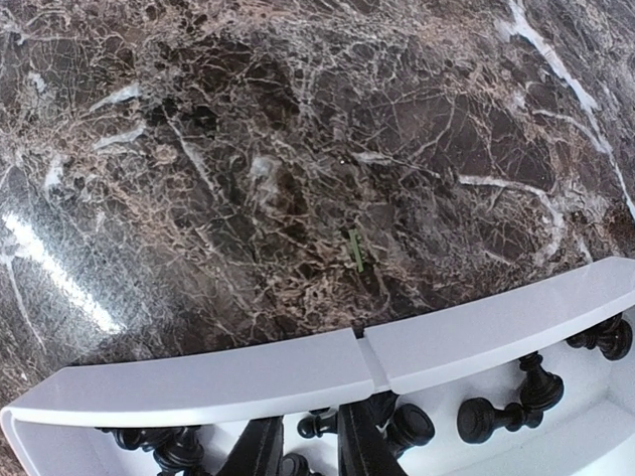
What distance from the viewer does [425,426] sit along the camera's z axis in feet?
0.362

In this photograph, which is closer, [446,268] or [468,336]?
[468,336]

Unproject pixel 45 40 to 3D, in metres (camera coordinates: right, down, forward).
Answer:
(-0.123, -0.090, 0.104)

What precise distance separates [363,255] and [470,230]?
0.041 metres

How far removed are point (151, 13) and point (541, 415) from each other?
23.0 cm

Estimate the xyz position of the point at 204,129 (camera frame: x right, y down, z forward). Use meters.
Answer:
(-0.039, -0.038, 0.112)

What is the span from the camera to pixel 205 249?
0.115 meters

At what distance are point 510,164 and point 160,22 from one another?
5.81 inches

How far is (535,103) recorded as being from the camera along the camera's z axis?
116 mm

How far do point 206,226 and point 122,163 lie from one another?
41mm

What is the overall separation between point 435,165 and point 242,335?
92mm

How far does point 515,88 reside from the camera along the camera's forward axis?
11.5cm

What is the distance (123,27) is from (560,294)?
7.72 inches

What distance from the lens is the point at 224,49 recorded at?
110 mm

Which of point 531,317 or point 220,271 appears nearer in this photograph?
point 531,317

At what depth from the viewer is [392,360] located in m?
0.090

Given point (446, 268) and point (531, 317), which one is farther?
point (446, 268)

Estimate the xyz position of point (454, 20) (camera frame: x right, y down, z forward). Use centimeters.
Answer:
(5.5, -8.7, 11.2)

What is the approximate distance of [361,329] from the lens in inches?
4.74

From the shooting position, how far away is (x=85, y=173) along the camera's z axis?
111mm

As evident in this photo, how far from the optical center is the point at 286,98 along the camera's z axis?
0.112 metres
